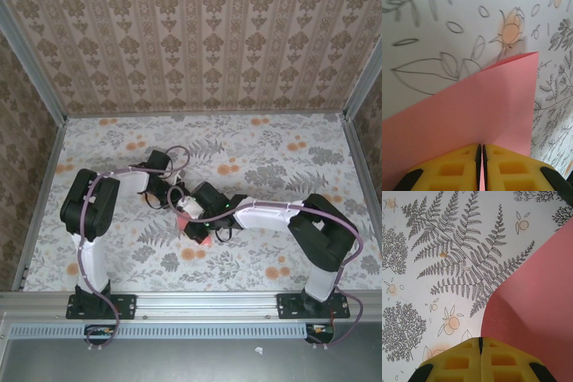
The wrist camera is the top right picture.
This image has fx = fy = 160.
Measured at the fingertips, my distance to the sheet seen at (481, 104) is 31 mm.
